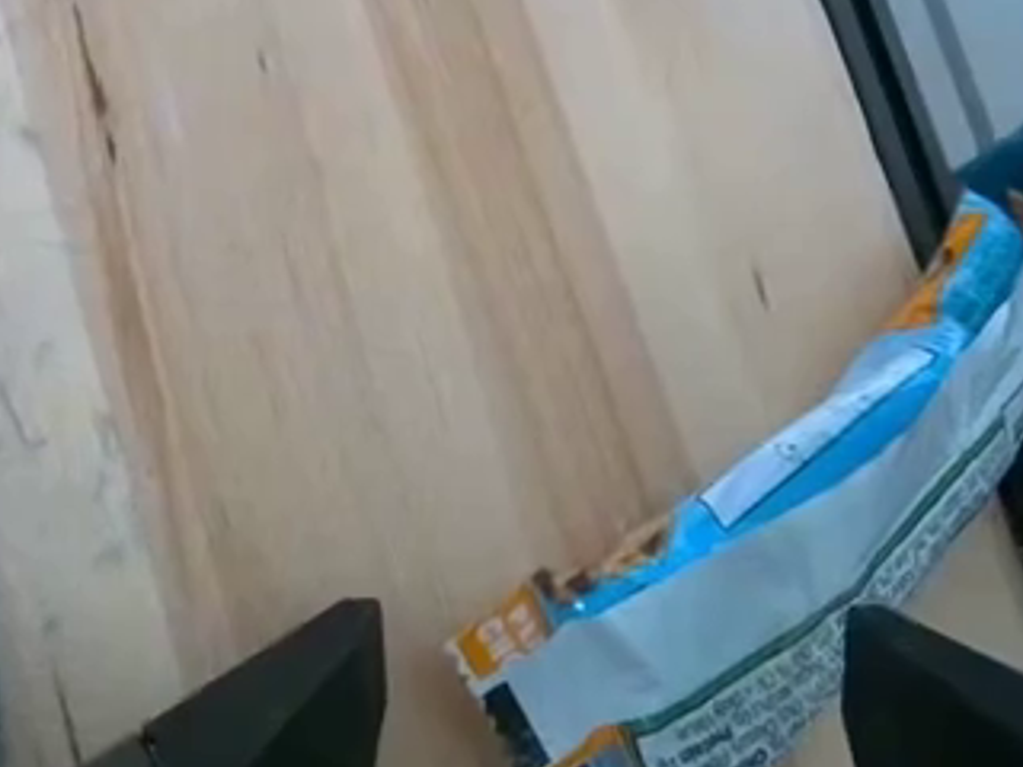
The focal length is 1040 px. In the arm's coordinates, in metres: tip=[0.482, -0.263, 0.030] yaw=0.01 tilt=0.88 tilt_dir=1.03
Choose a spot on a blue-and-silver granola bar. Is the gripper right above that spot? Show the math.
Blue-and-silver granola bar: pixel (797, 573)
Going straight down, the gripper lands at: (613, 649)
Offset right in the picture ~ 0.021 m
Offset up in the picture ~ 0.010 m
Picture right, in the arm's axes = (cos(yaw), sin(yaw)) = (cos(0.01), sin(0.01)) = (1.000, 0.010)
Picture up, in the arm's axes = (-sin(yaw), cos(yaw)) = (-0.010, 1.000)
Move = offset right * picture right + offset up * picture up = 0.021 * (1.000, 0.010) + 0.010 * (-0.010, 1.000) = (0.021, 0.010) m
Goal = tip + move = (0.482, -0.263) + (0.021, 0.010) = (0.503, -0.253) m
Length of the move = sqrt(0.021**2 + 0.010**2) = 0.023 m
Lined up (within 0.02 m)? 0.023 >= 0.02, so no
